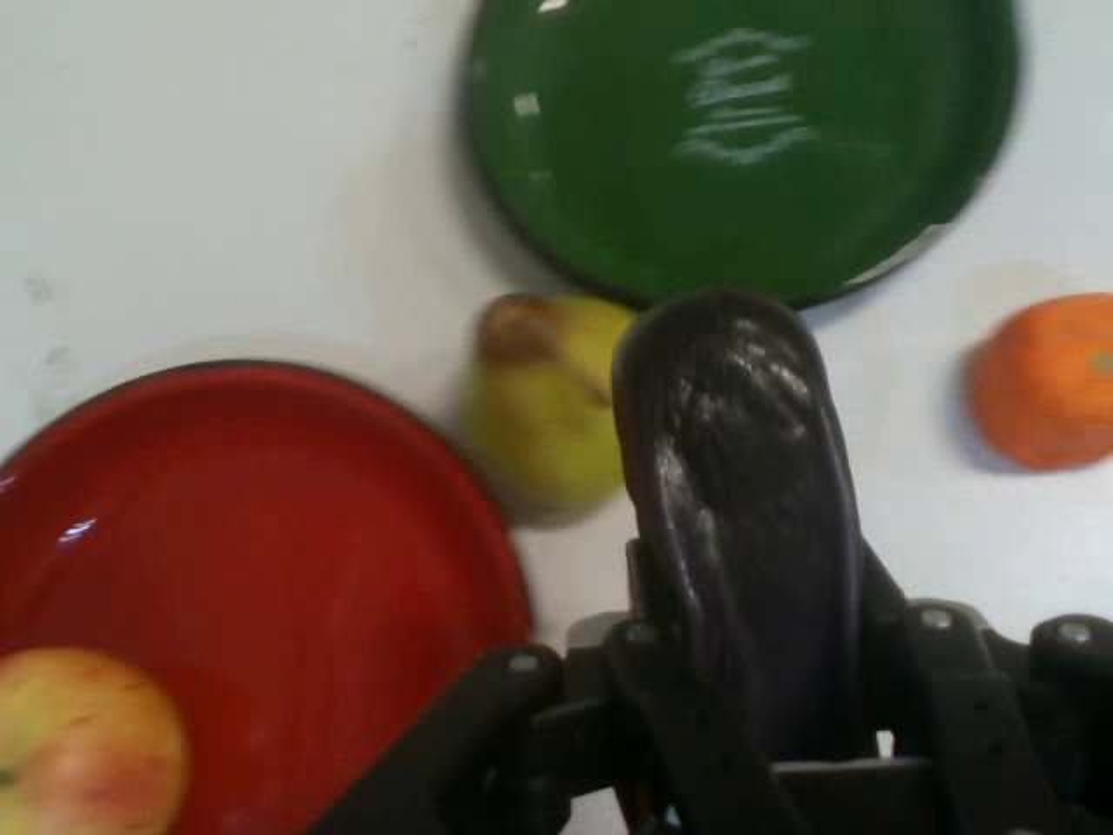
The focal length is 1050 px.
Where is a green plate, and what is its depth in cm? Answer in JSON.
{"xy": [783, 148], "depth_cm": 43.0}
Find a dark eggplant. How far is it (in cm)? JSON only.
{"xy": [739, 487], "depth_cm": 15.9}
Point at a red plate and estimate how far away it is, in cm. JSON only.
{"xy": [249, 529], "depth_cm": 41.6}
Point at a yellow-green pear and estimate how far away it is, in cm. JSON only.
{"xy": [539, 395], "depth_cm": 33.8}
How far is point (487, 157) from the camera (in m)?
0.421
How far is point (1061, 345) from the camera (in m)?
0.355
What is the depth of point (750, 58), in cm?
44.2
